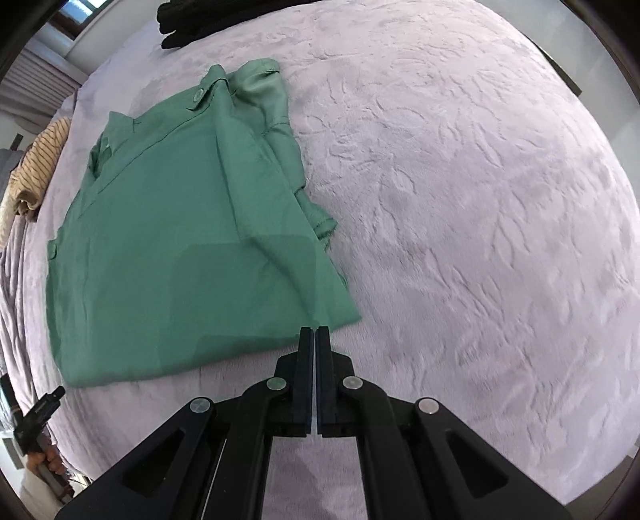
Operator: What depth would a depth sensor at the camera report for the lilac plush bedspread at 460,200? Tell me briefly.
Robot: Approximately 4.4 in.
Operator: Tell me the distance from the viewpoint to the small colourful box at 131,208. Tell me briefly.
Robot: The camera can't see the small colourful box from here.
